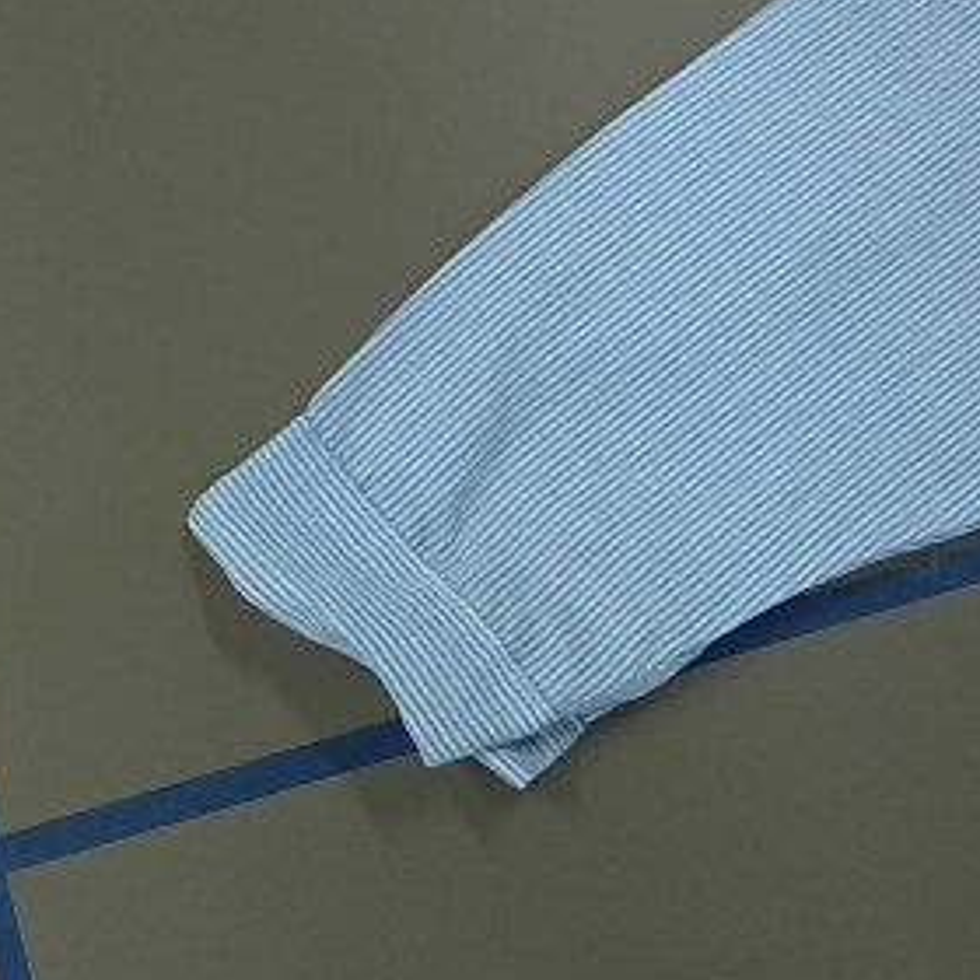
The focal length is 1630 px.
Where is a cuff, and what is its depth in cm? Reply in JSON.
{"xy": [288, 526], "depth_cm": 43.7}
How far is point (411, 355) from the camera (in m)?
0.448
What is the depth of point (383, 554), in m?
0.437
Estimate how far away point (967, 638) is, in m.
0.448
